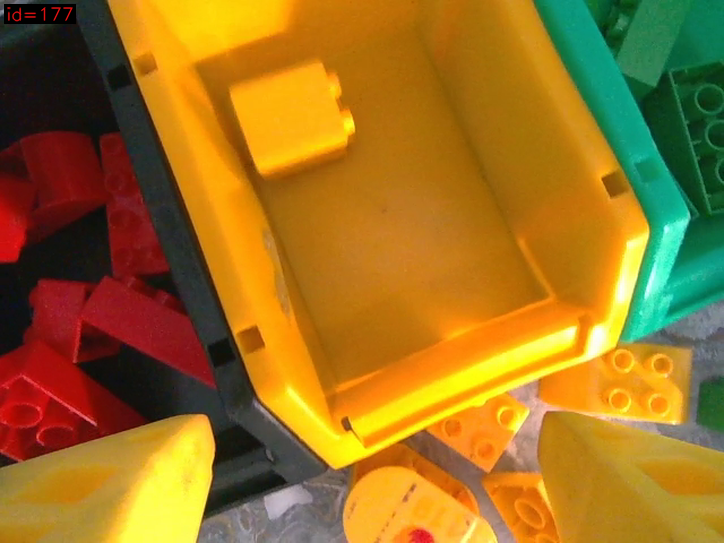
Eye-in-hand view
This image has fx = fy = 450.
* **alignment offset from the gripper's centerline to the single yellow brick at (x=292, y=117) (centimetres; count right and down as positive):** [-3, -5]
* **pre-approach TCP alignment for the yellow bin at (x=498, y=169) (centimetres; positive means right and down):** [5, -3]
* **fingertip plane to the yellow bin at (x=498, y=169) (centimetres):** 12
